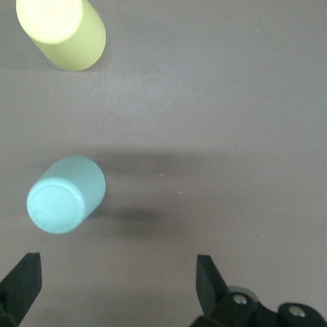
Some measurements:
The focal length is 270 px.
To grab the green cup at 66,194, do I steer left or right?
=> Left
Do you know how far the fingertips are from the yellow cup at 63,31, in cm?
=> About 19.1 centimetres
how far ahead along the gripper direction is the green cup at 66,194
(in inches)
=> About 3.3 inches
